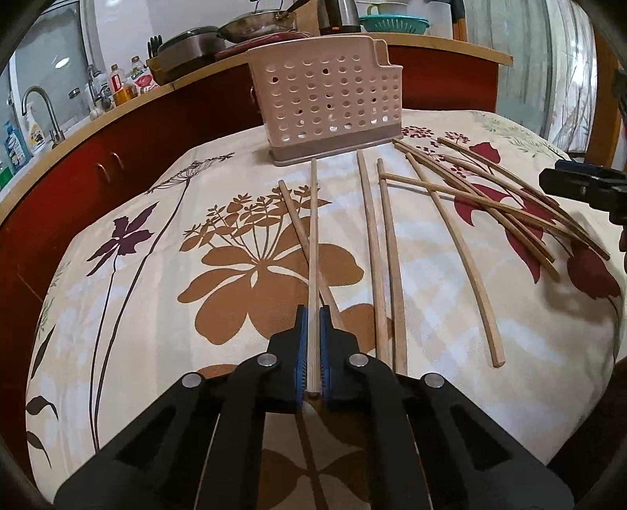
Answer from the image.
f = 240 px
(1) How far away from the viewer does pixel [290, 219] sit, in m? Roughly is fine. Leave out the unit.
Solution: 0.20
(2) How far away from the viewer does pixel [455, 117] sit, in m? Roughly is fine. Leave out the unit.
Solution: 0.37
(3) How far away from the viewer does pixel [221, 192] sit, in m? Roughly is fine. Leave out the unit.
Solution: 0.26
